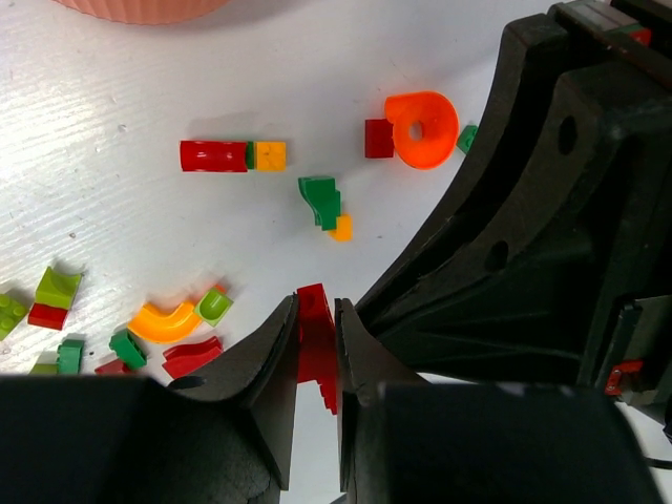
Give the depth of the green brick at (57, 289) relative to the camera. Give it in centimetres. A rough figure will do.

Measured from the camera, the green brick at (57, 289) is 21 centimetres away.

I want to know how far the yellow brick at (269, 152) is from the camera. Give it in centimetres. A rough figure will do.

From the viewpoint of this photo, the yellow brick at (269, 152) is 23 centimetres away.

